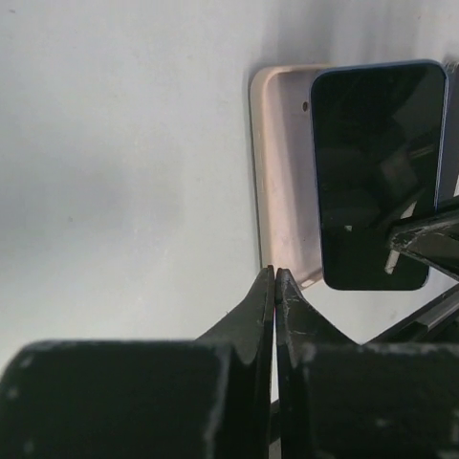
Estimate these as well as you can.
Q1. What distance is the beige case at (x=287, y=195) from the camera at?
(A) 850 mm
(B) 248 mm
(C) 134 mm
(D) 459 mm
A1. (B)

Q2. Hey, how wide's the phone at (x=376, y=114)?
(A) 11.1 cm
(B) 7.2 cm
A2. (B)

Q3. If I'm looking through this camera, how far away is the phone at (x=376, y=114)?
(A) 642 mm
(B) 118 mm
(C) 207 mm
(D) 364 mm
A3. (C)

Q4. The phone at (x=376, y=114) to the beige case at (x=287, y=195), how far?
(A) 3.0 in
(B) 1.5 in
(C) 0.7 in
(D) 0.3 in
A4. (A)

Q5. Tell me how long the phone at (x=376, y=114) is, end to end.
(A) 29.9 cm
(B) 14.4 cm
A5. (B)

